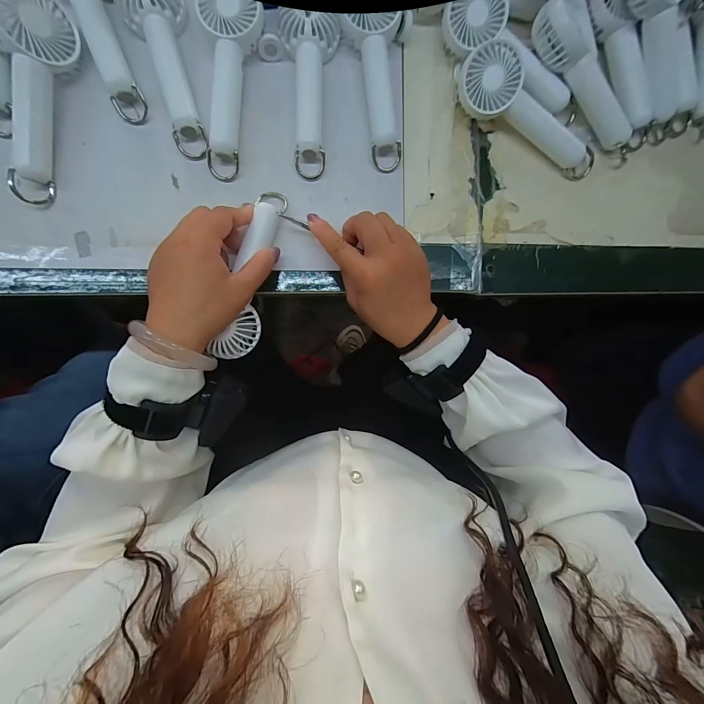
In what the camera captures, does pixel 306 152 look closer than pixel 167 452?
No

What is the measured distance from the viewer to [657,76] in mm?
322

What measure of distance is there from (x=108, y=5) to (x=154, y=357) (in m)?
0.325

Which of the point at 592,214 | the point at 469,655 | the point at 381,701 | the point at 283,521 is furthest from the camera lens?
the point at 592,214

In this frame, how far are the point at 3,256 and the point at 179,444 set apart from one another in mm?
241

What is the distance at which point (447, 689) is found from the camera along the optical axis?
14.5 centimetres

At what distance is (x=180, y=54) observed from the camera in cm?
29.5

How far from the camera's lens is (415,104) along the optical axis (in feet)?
1.069

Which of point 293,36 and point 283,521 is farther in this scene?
point 293,36

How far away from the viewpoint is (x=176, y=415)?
261mm

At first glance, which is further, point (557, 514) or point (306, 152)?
point (306, 152)

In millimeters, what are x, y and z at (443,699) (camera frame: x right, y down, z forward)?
(41, 154, 141)

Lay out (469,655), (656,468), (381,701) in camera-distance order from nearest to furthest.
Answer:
(381,701) → (469,655) → (656,468)

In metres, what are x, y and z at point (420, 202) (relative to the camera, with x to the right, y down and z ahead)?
(0.071, -0.154, 0.328)

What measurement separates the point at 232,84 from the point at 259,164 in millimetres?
66

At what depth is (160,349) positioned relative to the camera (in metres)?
0.238

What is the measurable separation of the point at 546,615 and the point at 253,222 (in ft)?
1.142

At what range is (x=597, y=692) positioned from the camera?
0.146m

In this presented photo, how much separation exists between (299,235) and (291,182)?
0.055 m

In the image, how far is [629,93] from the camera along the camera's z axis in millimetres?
332

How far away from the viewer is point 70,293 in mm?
305

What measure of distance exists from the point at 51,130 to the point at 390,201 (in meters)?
0.317

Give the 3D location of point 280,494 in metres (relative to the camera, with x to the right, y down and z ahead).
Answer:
(-0.049, 0.098, 0.220)
